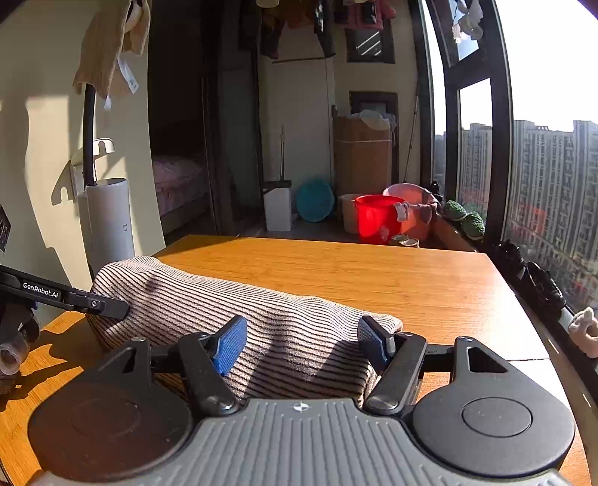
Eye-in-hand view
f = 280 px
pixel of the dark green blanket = Can't see any dark green blanket.
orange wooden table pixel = column 392, row 276
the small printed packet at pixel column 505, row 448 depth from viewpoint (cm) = Small printed packet not visible.
